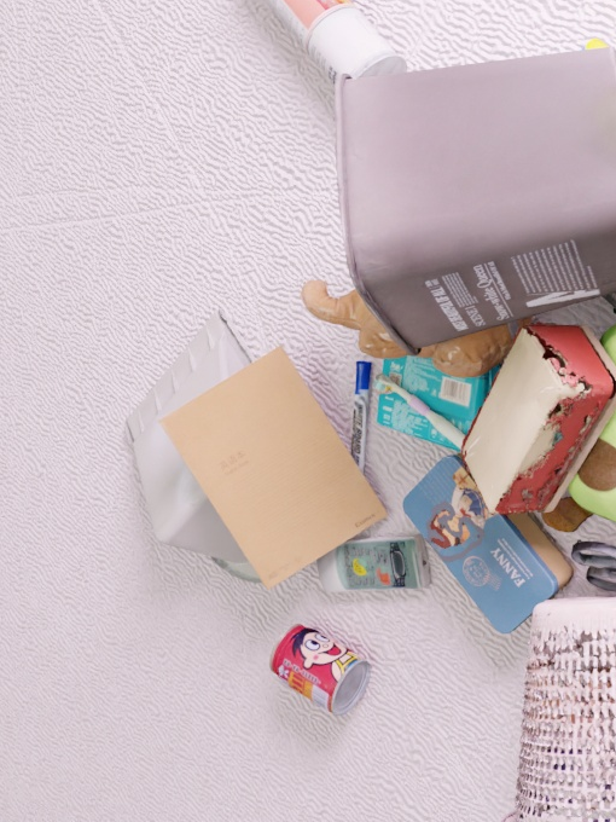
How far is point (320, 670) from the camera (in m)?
1.166
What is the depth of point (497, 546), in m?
1.042
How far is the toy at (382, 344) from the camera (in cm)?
105.0
